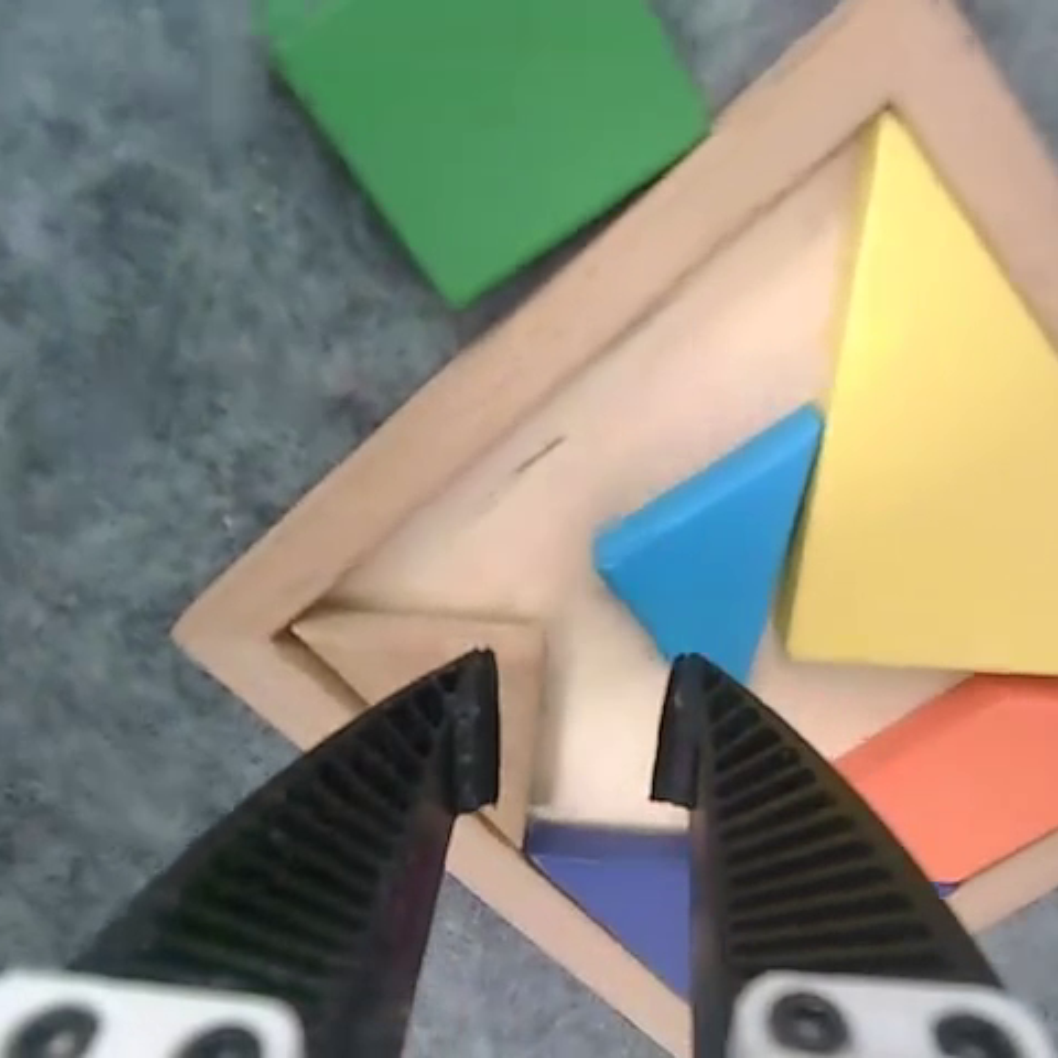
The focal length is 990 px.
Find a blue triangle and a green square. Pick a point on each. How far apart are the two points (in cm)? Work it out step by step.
Blue triangle: at (717, 554), depth ~ 13.4 cm
Green square: at (488, 113), depth ~ 11.0 cm
Difference across the image ~ 5.7 cm
Depth difference = 13.4 - 11.0 = 2.4 cm
Distance = sqrt(difference across the image**2 + depth difference**2) = sqrt(5.7**2 + 2.4**2) = 6.2 cm
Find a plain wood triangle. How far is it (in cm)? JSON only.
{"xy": [408, 649], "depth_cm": 14.2}
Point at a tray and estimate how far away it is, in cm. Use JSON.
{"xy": [574, 331], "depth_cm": 12.3}
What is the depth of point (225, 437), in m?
0.134
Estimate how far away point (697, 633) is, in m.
0.140
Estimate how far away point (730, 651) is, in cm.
14.1
